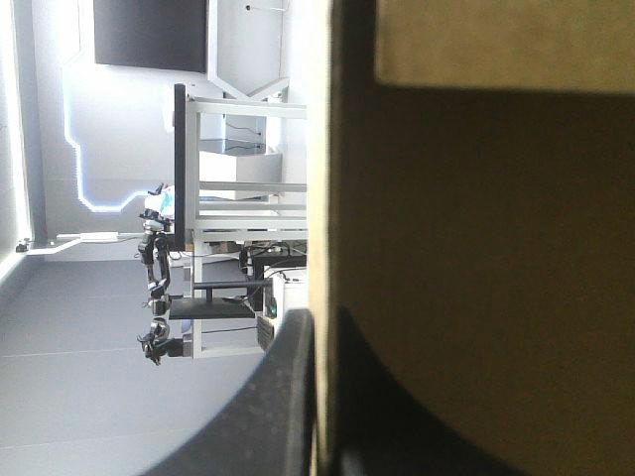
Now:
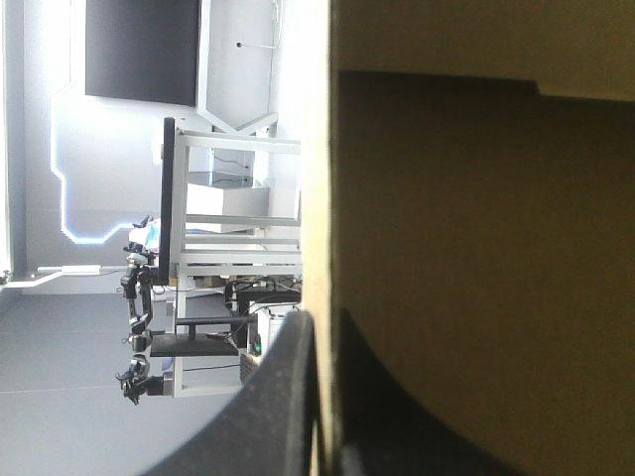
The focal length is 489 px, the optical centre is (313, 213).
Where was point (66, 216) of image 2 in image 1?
[83, 185]
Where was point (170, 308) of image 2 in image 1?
[187, 273]
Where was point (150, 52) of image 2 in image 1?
[158, 16]
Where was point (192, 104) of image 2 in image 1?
[202, 70]
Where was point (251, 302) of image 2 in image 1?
[266, 267]
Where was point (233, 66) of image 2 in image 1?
[243, 30]
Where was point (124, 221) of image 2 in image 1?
[139, 189]
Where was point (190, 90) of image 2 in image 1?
[199, 56]
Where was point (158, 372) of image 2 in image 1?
[178, 334]
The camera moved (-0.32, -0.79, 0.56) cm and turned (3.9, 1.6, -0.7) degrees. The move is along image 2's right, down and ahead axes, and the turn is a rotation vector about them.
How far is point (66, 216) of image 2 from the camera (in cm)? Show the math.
Match in image 1: (83, 185)
Lens distortion: small
With the camera's turn undone = (83, 185) rotated by (-3.9, -1.6, 0.7) degrees = (67, 215)
Disparity in x = 67 - 66 = 1 px, too small to triangulate
Depth ~ 477.6 cm
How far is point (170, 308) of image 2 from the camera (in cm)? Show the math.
Match in image 1: (187, 273)
Lens distortion: small
With the camera's turn undone = (187, 273) rotated by (-3.9, -1.6, 0.7) degrees = (170, 306)
Disparity in y = 306 - 308 = -2 px, too small to triangulate
Depth ~ 321.4 cm
